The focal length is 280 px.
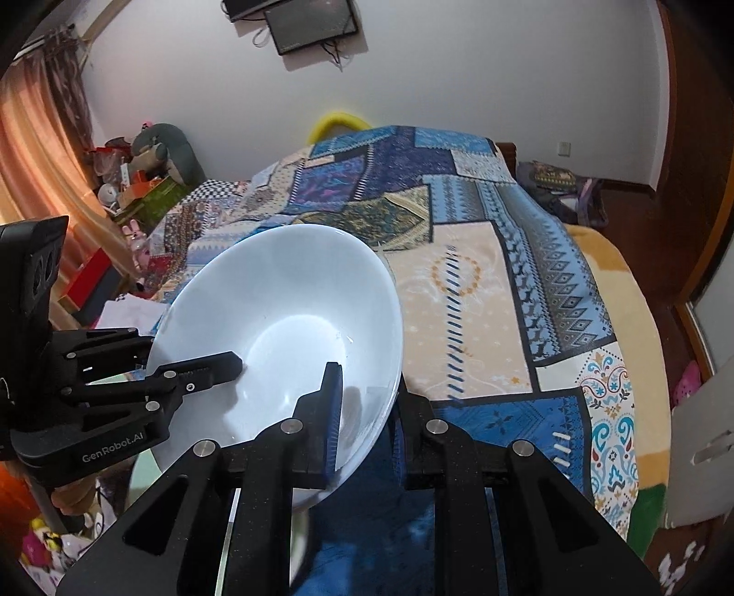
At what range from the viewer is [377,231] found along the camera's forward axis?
43.7 cm

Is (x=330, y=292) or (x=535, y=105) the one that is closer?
(x=330, y=292)

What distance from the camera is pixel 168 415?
9.5 centimetres

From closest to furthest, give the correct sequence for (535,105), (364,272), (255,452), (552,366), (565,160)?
1. (255,452)
2. (364,272)
3. (552,366)
4. (535,105)
5. (565,160)

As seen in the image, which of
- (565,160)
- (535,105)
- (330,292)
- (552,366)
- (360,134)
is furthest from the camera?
(565,160)

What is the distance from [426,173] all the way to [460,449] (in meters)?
0.524

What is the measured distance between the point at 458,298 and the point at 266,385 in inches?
8.00

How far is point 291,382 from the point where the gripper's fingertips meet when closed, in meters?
0.040

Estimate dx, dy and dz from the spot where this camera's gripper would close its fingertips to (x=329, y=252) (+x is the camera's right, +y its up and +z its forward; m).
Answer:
(-0.016, 0.062, 0.011)

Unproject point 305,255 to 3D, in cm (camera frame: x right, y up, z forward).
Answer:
(-2.9, 2.6, 15.0)

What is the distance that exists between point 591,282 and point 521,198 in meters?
0.264

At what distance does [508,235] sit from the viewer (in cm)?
28.6

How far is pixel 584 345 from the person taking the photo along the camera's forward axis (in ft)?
0.587

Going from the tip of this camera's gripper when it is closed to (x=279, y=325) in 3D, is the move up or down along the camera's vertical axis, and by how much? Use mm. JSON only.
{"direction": "up", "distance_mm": 24}

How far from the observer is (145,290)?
0.843m

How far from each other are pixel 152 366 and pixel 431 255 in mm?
292

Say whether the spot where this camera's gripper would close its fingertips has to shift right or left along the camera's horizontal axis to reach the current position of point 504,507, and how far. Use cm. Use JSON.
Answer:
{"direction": "right", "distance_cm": 3.8}

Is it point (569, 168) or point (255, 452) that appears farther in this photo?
point (569, 168)

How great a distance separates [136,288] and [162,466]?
1.142 m

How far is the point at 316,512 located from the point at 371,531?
4.3 centimetres

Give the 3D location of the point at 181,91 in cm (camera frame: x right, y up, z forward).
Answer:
(-102.2, 122.9, 103.5)

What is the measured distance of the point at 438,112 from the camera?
113.8 cm

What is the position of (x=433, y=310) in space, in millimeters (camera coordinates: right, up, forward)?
(73, -6, 272)

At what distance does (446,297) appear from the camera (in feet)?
0.910

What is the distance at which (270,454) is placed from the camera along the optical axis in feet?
0.208

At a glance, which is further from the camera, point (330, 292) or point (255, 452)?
point (330, 292)

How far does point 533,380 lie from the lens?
0.191 m
